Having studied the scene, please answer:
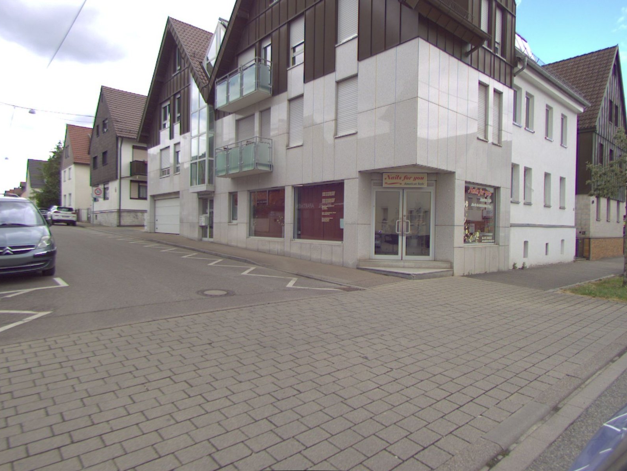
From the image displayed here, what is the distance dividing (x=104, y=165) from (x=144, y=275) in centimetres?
2915

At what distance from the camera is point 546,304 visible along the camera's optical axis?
25.6ft

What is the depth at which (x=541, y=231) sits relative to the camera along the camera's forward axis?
1596cm

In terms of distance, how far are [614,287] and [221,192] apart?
14645mm

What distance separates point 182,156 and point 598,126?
873 inches

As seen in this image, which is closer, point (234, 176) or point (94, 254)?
point (94, 254)

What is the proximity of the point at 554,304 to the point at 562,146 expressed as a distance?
12.6m

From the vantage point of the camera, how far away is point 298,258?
13.3 m

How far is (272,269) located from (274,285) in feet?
8.53

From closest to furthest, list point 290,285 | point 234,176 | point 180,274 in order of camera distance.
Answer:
point 290,285 < point 180,274 < point 234,176

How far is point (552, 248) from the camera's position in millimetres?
16845

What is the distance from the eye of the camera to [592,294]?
930 centimetres

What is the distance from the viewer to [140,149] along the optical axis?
3241cm

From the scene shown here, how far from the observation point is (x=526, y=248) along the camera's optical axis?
15.4 metres

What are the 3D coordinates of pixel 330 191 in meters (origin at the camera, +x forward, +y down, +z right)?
(12.70, -1.38, 0.55)

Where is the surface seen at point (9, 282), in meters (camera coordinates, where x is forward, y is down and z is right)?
(7.78, 0.91, -6.19)

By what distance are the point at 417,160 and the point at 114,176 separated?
28350 millimetres

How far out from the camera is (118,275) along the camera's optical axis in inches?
345

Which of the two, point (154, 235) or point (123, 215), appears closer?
point (154, 235)

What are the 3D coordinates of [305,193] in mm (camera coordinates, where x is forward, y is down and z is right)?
(14141, -1479, -317)

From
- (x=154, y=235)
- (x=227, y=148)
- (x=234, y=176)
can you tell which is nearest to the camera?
(x=227, y=148)

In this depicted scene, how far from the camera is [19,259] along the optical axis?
7.60 m

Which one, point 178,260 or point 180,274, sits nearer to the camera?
point 180,274
